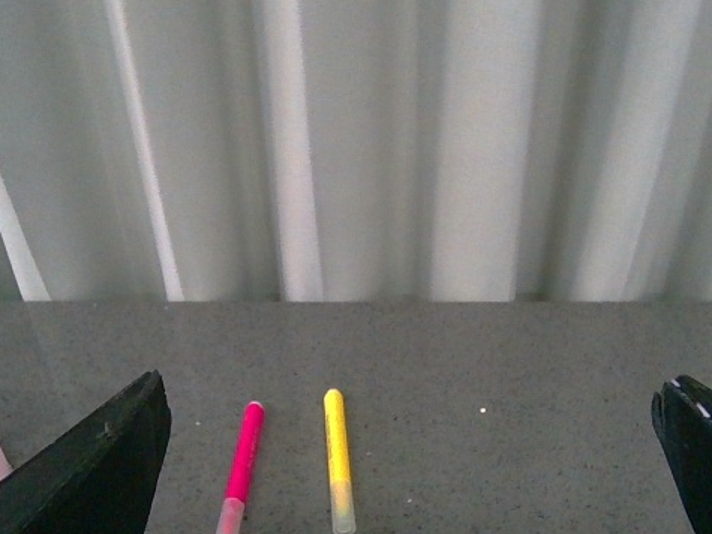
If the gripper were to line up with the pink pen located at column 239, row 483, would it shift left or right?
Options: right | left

left

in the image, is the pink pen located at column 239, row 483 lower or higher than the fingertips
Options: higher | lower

lower

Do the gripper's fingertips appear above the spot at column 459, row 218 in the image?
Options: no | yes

no

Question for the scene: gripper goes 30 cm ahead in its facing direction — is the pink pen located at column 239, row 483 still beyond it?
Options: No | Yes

No

